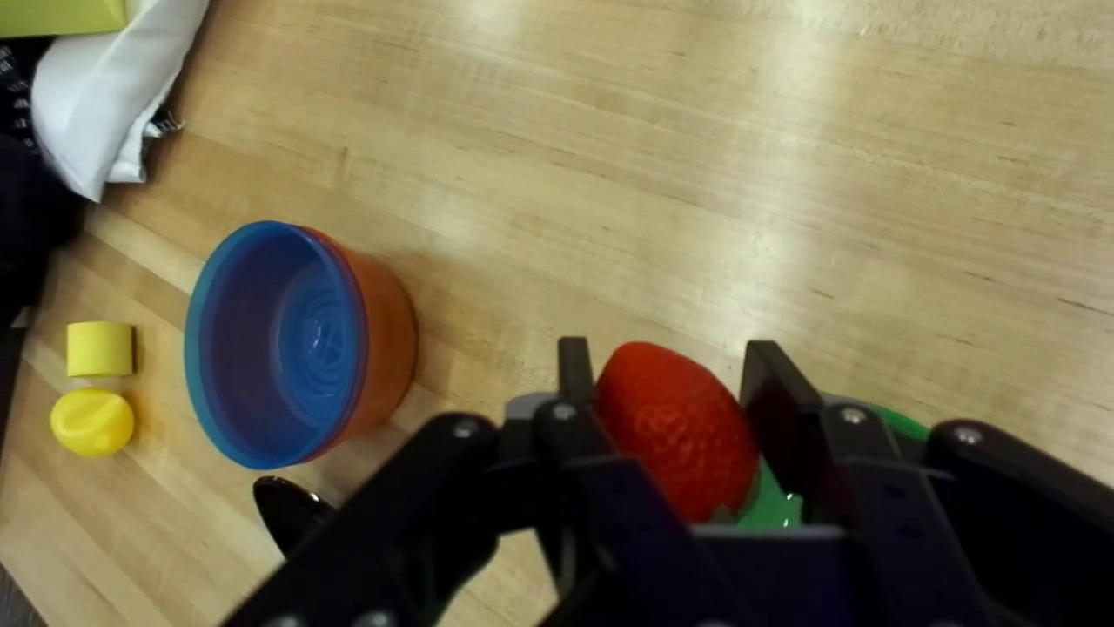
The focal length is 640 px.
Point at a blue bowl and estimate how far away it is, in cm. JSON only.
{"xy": [199, 348], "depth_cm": 33.5}
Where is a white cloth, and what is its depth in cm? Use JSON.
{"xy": [105, 97], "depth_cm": 42.2}
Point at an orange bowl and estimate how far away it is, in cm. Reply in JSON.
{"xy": [391, 335], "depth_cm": 30.9}
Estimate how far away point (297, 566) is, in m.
0.084
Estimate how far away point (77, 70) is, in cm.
45.1
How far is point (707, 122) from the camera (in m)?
0.270
